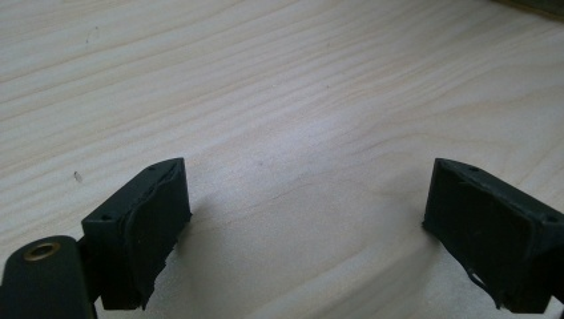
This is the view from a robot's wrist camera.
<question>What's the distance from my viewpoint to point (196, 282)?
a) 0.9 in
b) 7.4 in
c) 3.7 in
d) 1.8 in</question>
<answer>c</answer>
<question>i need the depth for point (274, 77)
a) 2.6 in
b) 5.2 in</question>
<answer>b</answer>
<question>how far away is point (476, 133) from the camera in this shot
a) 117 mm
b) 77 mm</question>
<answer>a</answer>
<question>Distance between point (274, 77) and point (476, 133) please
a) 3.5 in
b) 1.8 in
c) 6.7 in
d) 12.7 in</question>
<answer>a</answer>
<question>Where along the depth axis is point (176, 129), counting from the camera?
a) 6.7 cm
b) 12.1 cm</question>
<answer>b</answer>
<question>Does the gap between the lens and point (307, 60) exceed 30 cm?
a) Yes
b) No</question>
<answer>b</answer>
